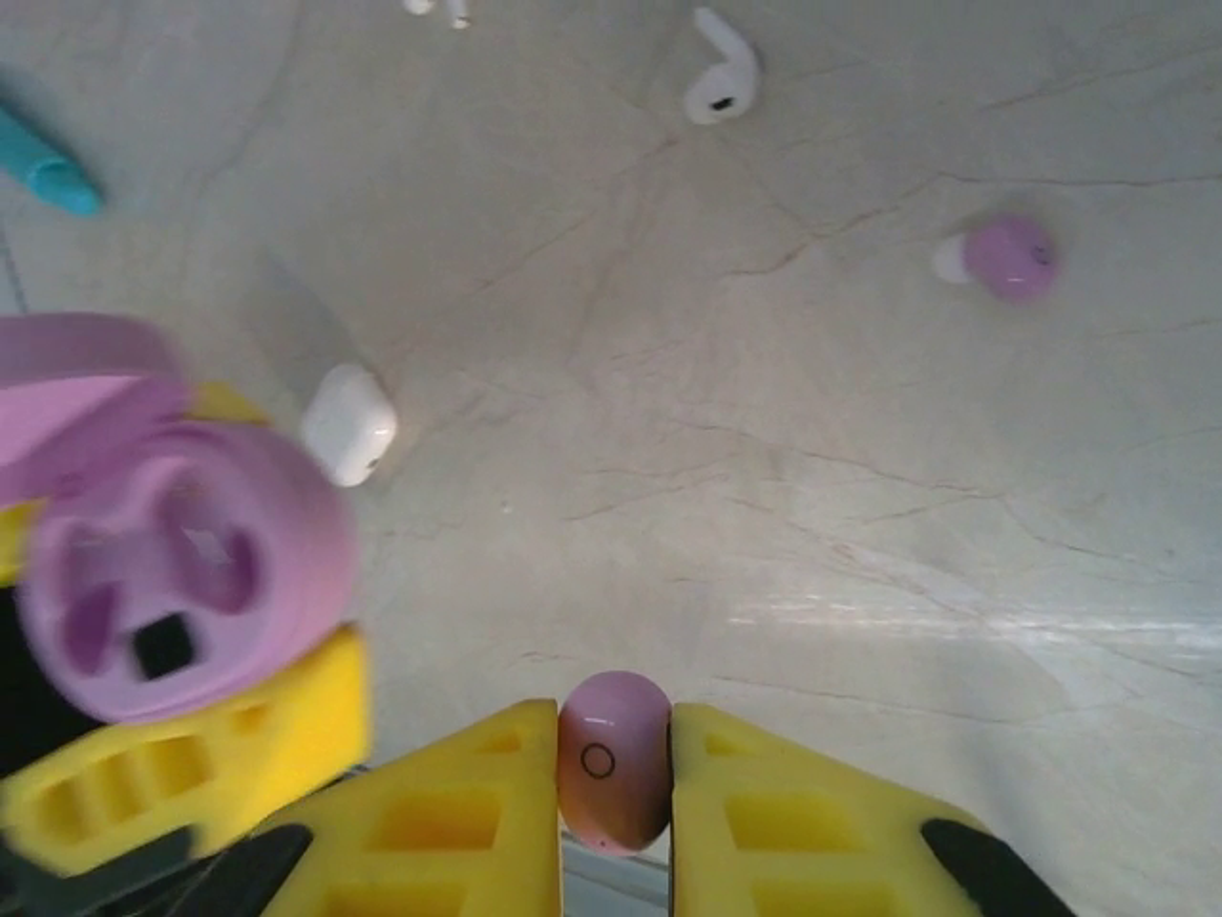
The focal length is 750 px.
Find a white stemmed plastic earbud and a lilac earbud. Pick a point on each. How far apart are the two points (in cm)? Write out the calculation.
White stemmed plastic earbud: pixel (722, 94), depth ~ 20.7 cm
Lilac earbud: pixel (1007, 256), depth ~ 17.6 cm
Offset in the image plane ~ 8.2 cm
Depth offset = 20.7 - 17.6 = 3.1 cm
Distance = sqrt(offset in the image plane**2 + depth offset**2) = sqrt(8.2**2 + 3.1**2) = 8.8 cm
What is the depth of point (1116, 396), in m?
0.181
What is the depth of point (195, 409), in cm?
10.8
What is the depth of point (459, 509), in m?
0.343
